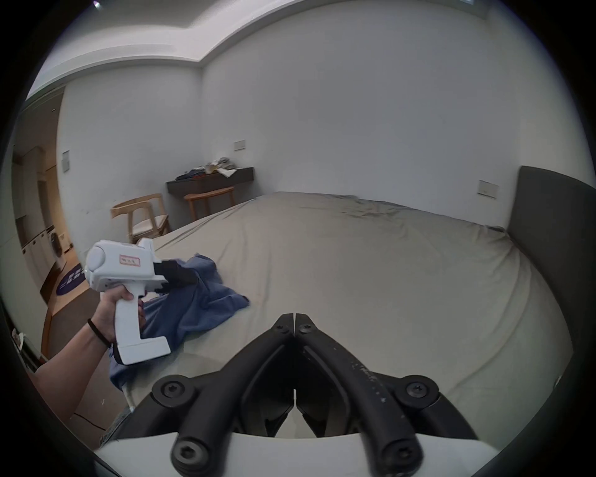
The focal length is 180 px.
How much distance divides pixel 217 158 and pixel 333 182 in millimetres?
1487

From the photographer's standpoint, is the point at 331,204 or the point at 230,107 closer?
the point at 331,204

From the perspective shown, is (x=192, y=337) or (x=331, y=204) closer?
(x=192, y=337)

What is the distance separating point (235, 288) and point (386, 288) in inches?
15.88

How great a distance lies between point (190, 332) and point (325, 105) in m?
1.492

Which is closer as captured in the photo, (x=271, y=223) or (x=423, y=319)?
(x=423, y=319)

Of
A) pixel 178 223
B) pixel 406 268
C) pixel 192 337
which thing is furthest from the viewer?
pixel 178 223

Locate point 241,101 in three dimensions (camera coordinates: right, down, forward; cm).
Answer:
(-58.7, -141.4, 139.5)

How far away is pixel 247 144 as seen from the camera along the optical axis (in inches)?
62.42

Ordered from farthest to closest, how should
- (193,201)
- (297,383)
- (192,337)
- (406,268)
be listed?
(193,201), (406,268), (192,337), (297,383)

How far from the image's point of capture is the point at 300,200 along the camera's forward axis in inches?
49.02

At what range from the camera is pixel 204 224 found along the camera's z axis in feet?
2.989

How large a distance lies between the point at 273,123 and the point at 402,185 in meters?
1.188

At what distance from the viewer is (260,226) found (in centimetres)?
83.7

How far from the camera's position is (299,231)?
772 mm

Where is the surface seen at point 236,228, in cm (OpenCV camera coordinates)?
(-30.3, -5.3, 83.3)

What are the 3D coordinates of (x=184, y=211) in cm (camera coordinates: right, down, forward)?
(-145.8, -34.5, 194.4)

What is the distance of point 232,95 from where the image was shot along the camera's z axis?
4.631ft

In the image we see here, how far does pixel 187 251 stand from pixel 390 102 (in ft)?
4.754

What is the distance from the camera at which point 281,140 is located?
4.539ft

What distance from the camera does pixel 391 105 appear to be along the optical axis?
2.757 ft

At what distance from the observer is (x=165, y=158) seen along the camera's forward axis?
1.583 metres

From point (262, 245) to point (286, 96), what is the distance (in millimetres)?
1330
